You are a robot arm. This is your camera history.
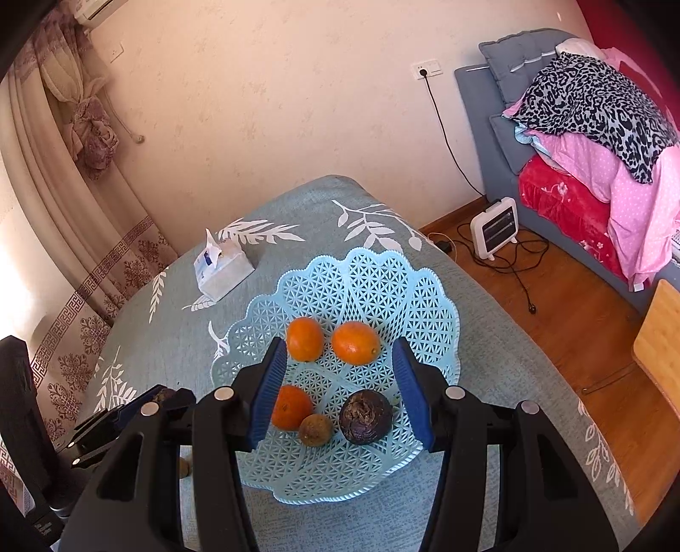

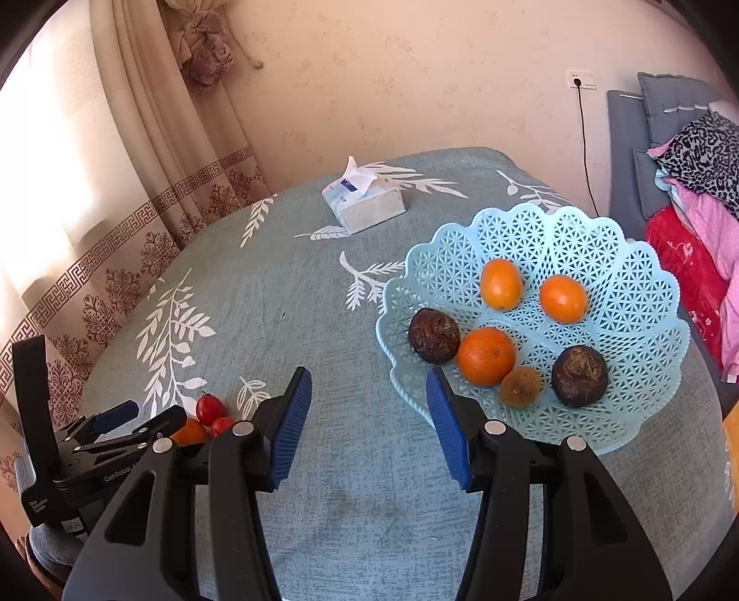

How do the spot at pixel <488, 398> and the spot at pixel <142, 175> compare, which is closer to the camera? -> the spot at pixel <488, 398>
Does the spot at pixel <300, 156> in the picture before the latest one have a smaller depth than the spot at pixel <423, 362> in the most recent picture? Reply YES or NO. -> NO
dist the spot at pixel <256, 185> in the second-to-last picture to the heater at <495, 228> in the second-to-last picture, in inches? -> 44.7 inches
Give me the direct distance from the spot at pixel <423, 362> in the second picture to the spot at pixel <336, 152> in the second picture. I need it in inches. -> 44.0 inches
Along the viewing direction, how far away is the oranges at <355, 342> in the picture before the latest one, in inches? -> 7.9 inches
